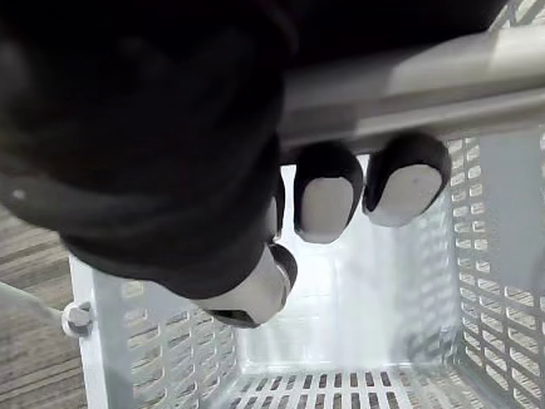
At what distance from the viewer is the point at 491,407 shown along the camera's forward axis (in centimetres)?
26.3

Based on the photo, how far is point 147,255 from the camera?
61 millimetres

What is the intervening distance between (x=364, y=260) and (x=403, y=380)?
0.115 meters

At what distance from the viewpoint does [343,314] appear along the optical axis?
1.228ft

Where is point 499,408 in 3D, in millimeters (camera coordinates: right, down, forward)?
(157, 142, 260)

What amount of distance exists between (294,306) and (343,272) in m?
0.060

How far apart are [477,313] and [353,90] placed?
0.314m

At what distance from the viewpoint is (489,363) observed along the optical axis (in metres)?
0.292

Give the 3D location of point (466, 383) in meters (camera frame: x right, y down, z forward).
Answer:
(0.156, 0.144, 0.303)

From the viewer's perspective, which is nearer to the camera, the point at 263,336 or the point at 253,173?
the point at 253,173

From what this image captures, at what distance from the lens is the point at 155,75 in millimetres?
45

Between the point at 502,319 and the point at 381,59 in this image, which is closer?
the point at 381,59

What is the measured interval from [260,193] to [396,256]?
340mm

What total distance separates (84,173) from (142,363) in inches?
8.42

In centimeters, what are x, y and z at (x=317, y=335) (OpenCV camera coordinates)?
(4.5, 13.2, 37.4)

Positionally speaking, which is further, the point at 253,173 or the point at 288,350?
the point at 288,350

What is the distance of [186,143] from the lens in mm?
51

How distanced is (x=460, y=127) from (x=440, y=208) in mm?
327

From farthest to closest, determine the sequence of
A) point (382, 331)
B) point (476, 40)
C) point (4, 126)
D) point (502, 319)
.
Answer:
point (382, 331)
point (502, 319)
point (476, 40)
point (4, 126)

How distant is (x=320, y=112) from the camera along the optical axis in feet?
0.233

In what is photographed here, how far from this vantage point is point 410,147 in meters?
0.085

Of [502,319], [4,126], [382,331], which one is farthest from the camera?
[382,331]

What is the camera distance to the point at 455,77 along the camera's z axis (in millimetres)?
64
